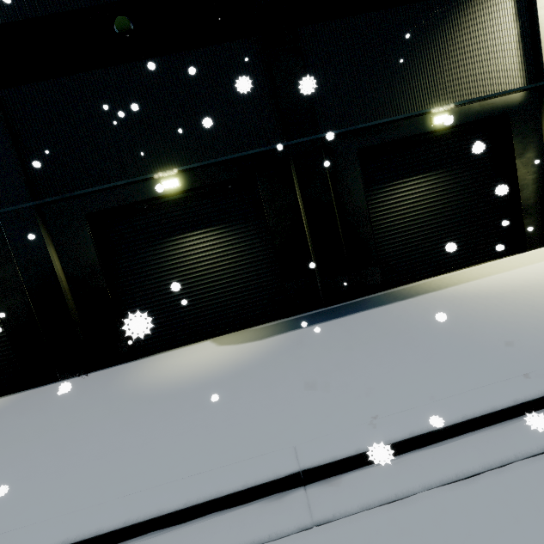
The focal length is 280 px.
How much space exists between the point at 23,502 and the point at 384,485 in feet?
14.8

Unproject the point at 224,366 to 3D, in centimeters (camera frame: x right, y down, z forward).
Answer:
(-105, 208, 608)

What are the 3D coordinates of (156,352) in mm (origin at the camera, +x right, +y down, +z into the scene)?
(-3598, 2511, 8594)

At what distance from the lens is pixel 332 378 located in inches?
180

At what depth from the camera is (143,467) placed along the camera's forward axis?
11.9 ft

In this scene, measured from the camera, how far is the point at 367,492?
2.77 meters

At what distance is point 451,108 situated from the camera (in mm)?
8247

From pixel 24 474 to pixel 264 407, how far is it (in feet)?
12.2

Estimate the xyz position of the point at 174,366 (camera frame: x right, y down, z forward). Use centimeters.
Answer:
(-243, 233, 682)

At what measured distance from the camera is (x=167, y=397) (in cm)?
537

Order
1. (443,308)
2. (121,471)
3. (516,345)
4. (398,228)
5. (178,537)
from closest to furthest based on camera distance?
1. (178,537)
2. (121,471)
3. (516,345)
4. (443,308)
5. (398,228)

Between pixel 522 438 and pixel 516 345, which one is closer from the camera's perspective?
pixel 522 438

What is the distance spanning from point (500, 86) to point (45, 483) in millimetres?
13951

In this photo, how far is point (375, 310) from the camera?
278 inches

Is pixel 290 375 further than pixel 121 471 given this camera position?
Yes

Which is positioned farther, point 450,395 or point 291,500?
point 450,395

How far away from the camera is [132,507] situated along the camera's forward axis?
3.03 meters

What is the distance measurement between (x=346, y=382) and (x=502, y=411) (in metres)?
1.89

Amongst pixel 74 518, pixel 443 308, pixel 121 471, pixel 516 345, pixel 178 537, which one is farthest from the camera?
pixel 443 308

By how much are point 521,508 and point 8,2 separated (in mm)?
12146

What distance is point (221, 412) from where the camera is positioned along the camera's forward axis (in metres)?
4.39

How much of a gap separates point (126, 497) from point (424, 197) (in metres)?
10.00

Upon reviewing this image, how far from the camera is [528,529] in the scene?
2239mm
